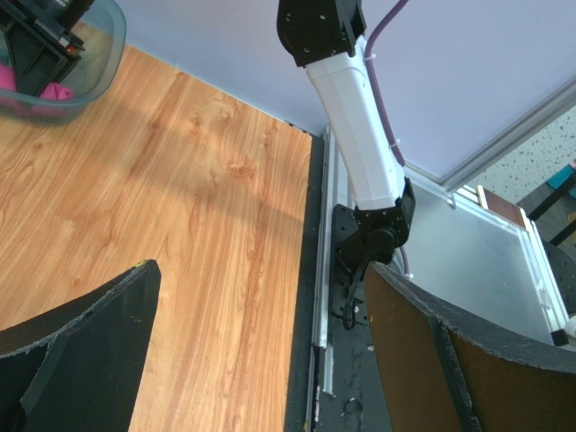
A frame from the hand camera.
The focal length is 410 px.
> What's the camera's distance to the surface at <259, 203>?
[A] 36 inches
[B] 16 inches
[C] 24 inches
[D] 55 inches
C
> Looking at this photo, what's the depth of the surface at <342, 211>?
[A] 26 inches
[B] 58 inches
A
> depth from camera for the surface at <497, 211>
[A] 126 inches
[B] 37 inches
[C] 231 inches
[D] 69 inches
B
> distance from camera to the surface at <105, 163>?
[A] 13 inches
[B] 20 inches
B
> Quick one: depth of the surface at <272, 150>?
[A] 55 inches
[B] 27 inches
B
> Could you tell me how far apart the surface at <272, 150> and the surface at <342, 211> really are?
[A] 6 inches
[B] 3 inches
[C] 1 inch
A
> Give the depth of the surface at <161, 319> relative to the camera.
[A] 17 inches
[B] 67 inches
[C] 132 inches
[D] 34 inches
A
